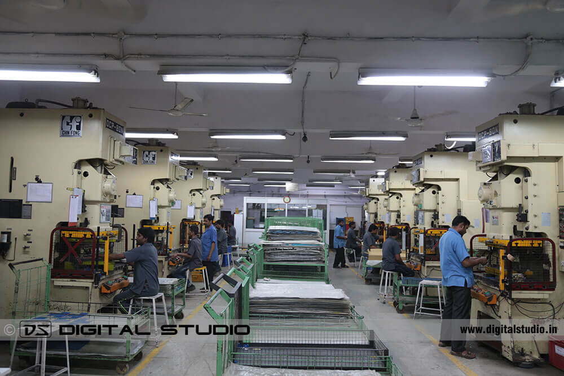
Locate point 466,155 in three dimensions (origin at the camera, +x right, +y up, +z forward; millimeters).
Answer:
(3696, 643, 7879)

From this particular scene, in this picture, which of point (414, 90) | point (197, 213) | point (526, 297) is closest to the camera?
point (526, 297)

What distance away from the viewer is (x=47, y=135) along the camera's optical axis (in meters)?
5.17

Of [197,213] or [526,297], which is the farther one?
[197,213]

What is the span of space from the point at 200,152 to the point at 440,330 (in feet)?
23.6

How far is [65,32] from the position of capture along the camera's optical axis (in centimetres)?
477

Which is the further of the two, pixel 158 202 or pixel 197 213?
pixel 197 213

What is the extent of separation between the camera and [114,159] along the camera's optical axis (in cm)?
546

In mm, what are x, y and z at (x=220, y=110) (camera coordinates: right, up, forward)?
(-1267, 1585, 8078)

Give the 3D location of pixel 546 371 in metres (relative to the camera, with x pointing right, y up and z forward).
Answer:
(2.99, -2.08, 4.45)

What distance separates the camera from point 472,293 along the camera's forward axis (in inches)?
205

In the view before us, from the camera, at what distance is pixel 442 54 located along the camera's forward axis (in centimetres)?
488

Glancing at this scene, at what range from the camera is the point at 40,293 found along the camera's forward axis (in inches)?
196

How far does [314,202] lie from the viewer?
17.2 meters

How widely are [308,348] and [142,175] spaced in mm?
6124

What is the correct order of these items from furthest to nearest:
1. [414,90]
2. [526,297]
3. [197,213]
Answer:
[197,213] → [414,90] → [526,297]

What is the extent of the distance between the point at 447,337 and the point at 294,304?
9.52 feet

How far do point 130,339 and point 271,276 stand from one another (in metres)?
2.04

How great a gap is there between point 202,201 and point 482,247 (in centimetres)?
750

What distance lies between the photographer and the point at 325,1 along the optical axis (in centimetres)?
459

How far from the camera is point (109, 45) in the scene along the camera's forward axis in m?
4.82

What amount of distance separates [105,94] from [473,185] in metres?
7.35
